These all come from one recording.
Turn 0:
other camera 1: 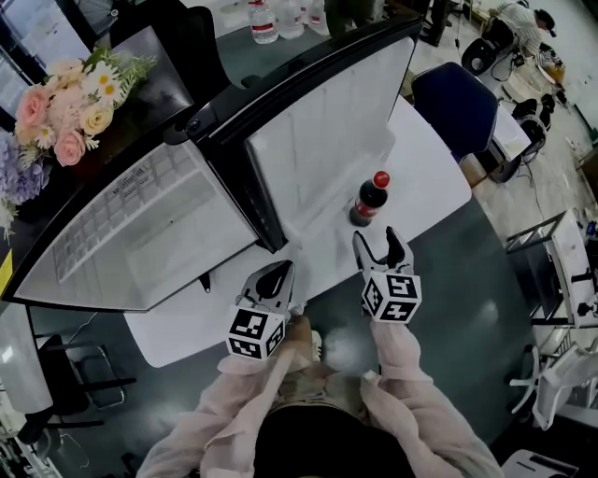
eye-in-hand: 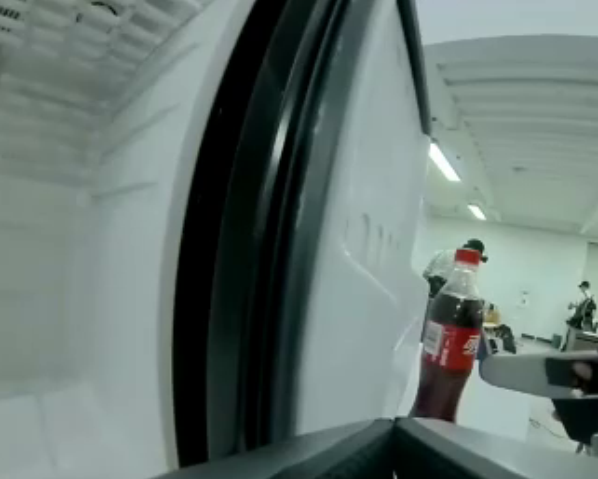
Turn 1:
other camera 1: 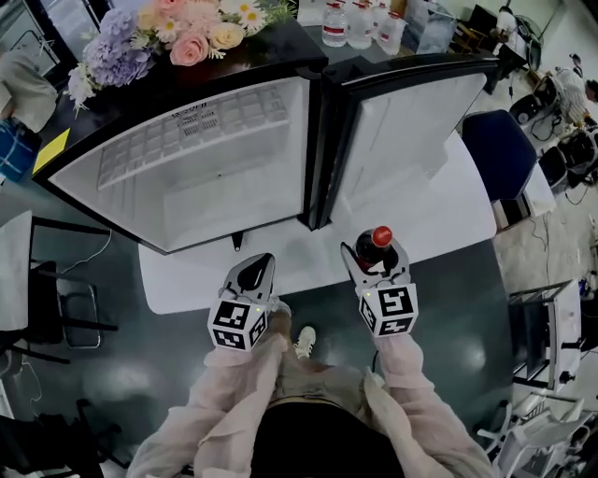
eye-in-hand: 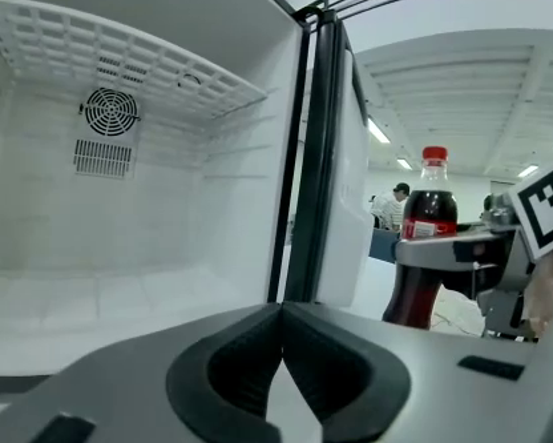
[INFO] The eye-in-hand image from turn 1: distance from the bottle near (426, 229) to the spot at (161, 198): 0.39 m.
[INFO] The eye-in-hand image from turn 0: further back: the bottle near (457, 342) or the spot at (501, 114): The spot at (501, 114).
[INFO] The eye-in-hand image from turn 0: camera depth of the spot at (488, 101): 2.14 m.
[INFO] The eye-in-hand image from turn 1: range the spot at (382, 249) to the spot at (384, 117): 2.88 m.
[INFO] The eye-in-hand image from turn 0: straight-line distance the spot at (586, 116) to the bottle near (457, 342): 2.96 m.
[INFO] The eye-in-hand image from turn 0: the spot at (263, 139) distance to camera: 0.13 m.
